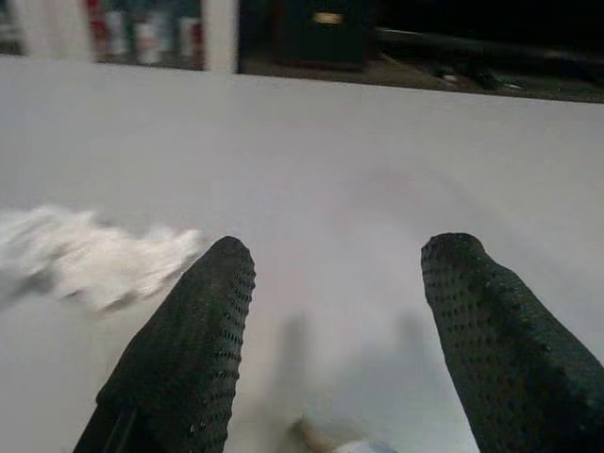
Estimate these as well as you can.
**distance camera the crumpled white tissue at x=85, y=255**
19.1cm.

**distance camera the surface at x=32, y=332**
16.6cm.

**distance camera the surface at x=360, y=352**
18.0cm.

